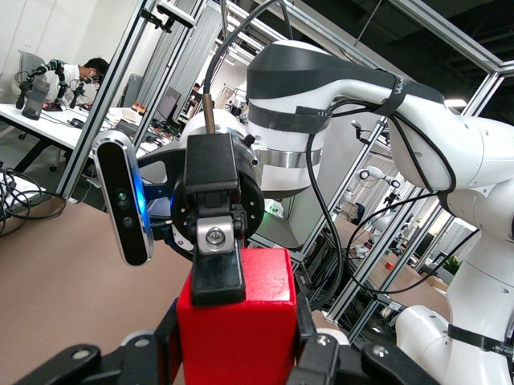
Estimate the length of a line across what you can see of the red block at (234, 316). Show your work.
Real span ≈ 4.6 cm
Edge pixels: (178, 316), (296, 316)
Apparent span = 296 - 178 = 118 px
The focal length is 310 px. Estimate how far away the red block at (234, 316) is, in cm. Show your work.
Depth = focal length × real span / apparent span = 310 × 4.6 / 118 = 12.1 cm
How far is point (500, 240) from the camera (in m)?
0.464
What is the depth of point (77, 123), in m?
1.805
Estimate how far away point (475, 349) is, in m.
0.490
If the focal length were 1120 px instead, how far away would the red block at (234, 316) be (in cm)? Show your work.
Depth = focal length × real span / apparent span = 1120 × 4.6 / 118 = 43.7 cm
